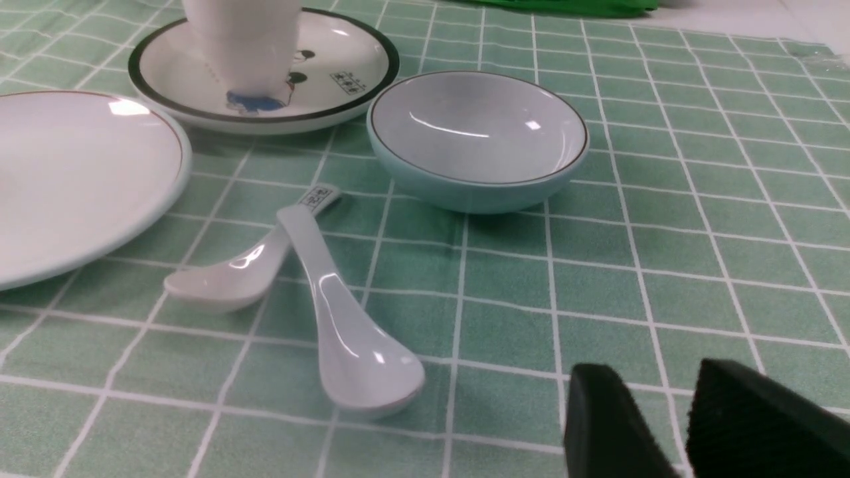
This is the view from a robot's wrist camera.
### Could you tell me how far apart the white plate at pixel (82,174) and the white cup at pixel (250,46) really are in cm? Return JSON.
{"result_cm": 12.9}

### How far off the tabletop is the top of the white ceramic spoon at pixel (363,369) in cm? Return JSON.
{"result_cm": 2.5}

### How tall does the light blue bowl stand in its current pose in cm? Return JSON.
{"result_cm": 4.5}

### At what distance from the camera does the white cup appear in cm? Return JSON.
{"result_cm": 39.0}

